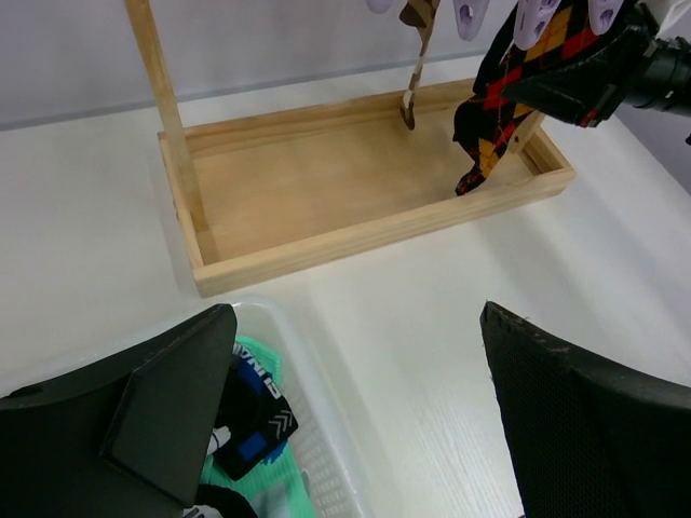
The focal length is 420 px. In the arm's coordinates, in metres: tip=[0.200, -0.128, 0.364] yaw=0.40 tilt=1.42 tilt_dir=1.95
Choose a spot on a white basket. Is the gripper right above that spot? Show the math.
White basket: at (322, 445)
Spot straight below the gripper: (315, 436)
Offset right in the picture ≈ 0.006 m
Offset up in the picture ≈ -0.007 m
Picture right, in the arm's axes = (cos(yaw), sin(yaw)) = (cos(0.40), sin(0.40)) = (0.921, 0.389)
Picture up, in the arm's axes = (-sin(yaw), cos(yaw)) = (-0.389, 0.921)
Move = offset right × picture right + offset up × picture up = 0.006 × (0.921, 0.389) + (-0.007) × (-0.389, 0.921) = (0.008, -0.004) m
New position = tip + move = (0.200, -0.128) + (0.008, -0.004) = (0.208, -0.132) m
Length of the move = √(0.008² + (-0.004)²) = 0.009 m
Lined up (within 0.02 m)? 0.009 < 0.02, so yes
